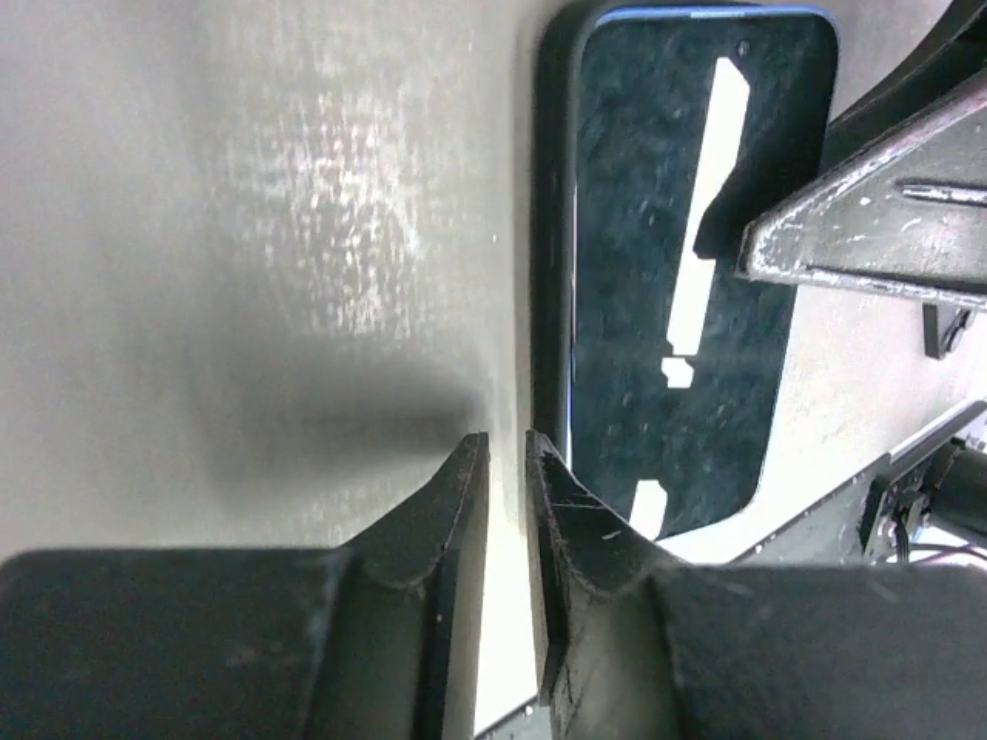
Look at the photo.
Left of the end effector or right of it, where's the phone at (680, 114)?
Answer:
Right
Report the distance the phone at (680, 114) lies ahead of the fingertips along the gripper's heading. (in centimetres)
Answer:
Approximately 5.1 cm
